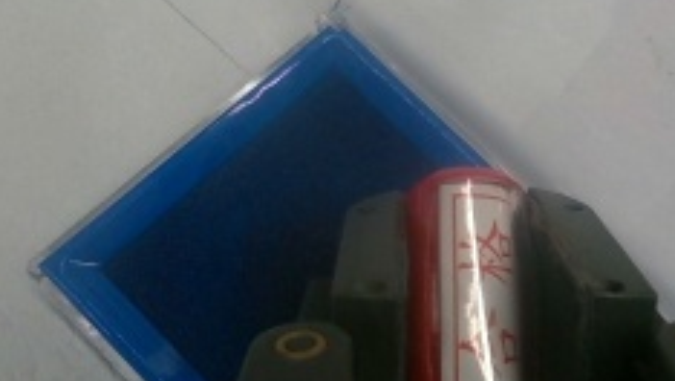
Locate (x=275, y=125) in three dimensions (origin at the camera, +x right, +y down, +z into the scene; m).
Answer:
(-0.013, -0.014, 0.142)

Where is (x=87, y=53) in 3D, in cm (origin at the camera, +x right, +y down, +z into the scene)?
(-6.1, -3.4, 16.3)

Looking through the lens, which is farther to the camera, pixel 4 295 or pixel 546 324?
pixel 4 295

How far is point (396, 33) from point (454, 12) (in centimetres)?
1.8

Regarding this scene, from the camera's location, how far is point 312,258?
13.4 centimetres

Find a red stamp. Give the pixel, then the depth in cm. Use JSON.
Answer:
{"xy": [468, 310], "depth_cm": 8.4}

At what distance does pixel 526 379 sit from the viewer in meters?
0.08

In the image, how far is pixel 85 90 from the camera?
6.29 inches

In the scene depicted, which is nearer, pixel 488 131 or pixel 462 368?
pixel 462 368

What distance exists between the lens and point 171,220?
0.13m

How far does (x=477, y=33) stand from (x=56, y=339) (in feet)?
0.42

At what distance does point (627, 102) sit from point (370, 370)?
0.12 meters

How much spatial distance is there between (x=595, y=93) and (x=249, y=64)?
92mm

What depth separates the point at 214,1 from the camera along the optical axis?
0.17m

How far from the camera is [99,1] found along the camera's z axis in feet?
0.55

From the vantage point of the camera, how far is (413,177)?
14.0cm

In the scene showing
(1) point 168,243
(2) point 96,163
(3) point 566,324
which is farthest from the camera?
(2) point 96,163

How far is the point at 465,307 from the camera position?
8.4 cm
